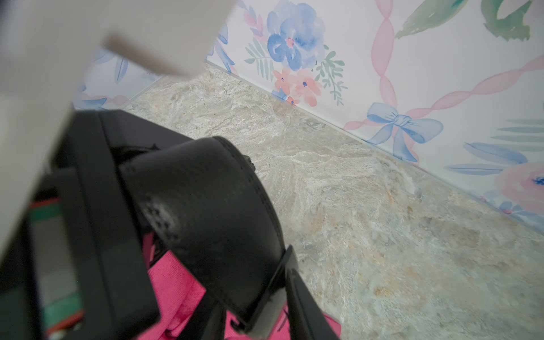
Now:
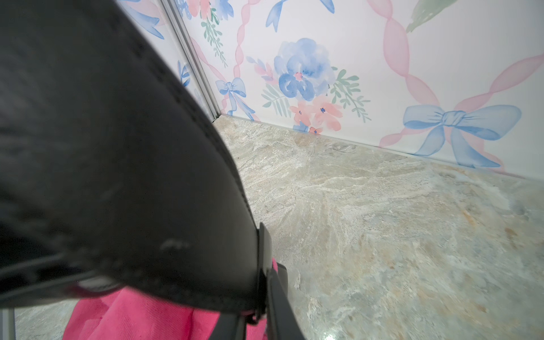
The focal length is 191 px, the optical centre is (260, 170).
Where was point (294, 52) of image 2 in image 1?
[291, 14]
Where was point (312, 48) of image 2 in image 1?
[311, 18]
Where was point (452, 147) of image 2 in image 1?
[393, 142]
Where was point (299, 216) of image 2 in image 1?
[272, 181]
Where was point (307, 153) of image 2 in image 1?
[283, 123]
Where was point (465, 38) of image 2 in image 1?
[432, 60]
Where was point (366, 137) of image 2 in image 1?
[335, 118]
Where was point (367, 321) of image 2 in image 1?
[313, 263]
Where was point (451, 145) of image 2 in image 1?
[393, 140]
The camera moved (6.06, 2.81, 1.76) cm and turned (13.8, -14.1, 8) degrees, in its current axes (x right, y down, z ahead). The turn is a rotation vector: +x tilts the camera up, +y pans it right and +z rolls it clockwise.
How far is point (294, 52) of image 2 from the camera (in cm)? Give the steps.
Match in image 1: (291, 14)
Lens distortion: small, but non-square pixels can throw off triangulation
Depth by eye: about 43.9 cm
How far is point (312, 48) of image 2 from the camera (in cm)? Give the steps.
Match in image 1: (311, 18)
Lens distortion: small, but non-square pixels can throw off triangulation
Depth by eye: about 41.0 cm
